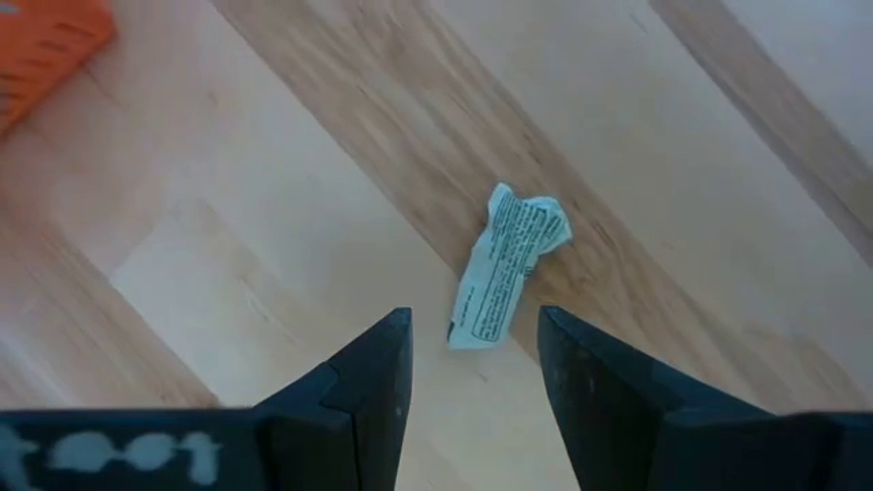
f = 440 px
1. How far do the arm's fingertips sit from the crumpled sachet? Use mm. A rough figure will do. Leave out the unit.
22
